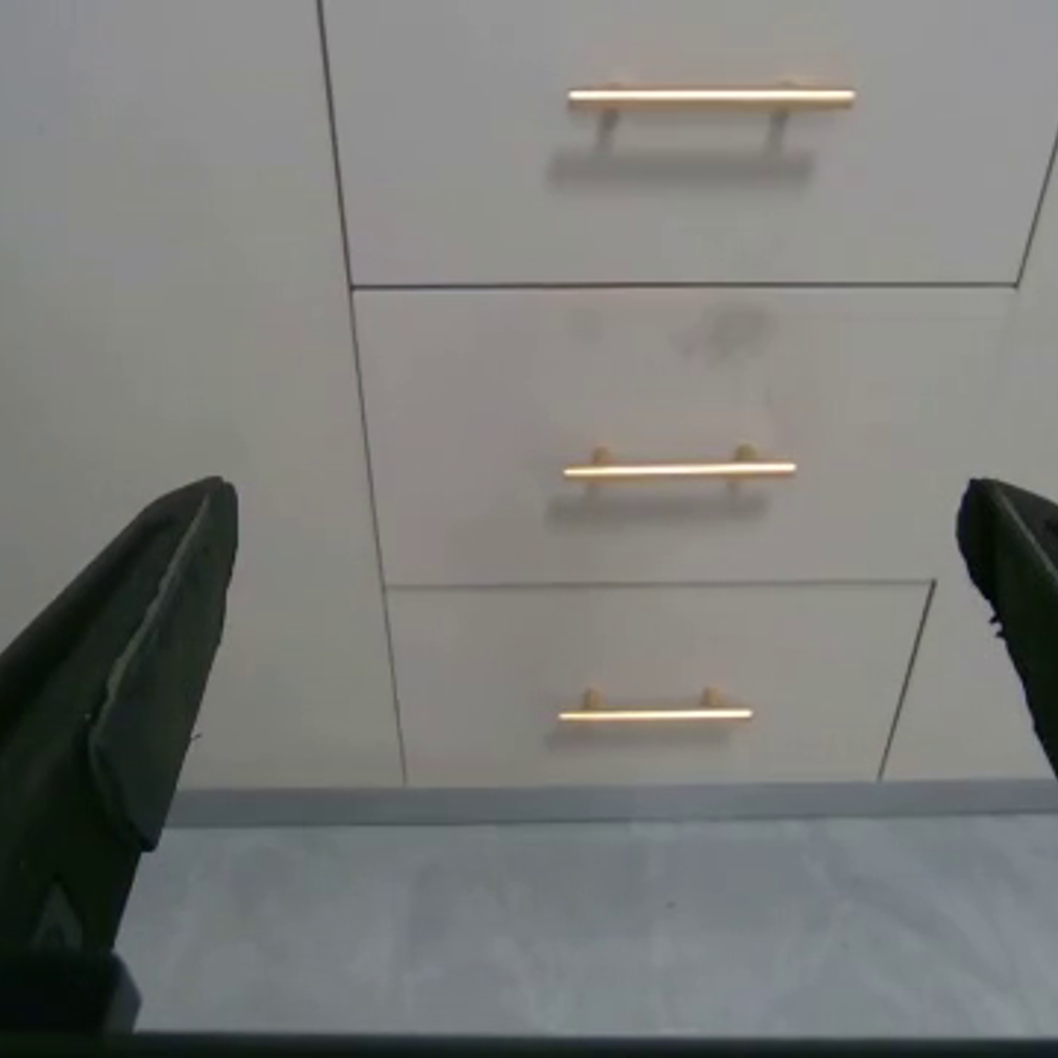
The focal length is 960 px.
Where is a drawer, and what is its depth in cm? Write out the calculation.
Pixel: (509, 189)
Endpoints: (339, 142), (1053, 142)
Size in pixels = 1053 - 339 = 714 px
Actual size ≈ 39.1 cm
Distance = focal length · actual size / size in pixels = 960 · 39.1 / 714 = 52.6 cm
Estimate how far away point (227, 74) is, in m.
0.50
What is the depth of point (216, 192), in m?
0.53
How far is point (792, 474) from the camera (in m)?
0.62
